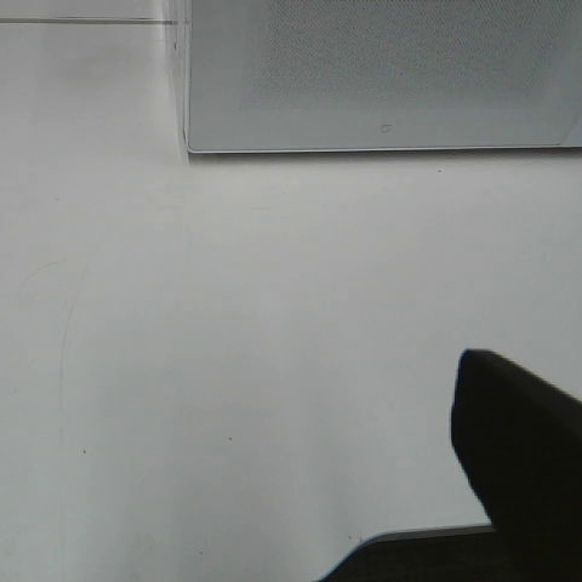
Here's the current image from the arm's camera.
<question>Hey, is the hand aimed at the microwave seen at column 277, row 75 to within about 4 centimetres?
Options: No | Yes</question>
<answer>No</answer>
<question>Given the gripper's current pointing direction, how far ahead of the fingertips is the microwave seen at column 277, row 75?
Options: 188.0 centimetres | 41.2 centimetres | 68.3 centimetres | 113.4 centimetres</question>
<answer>41.2 centimetres</answer>
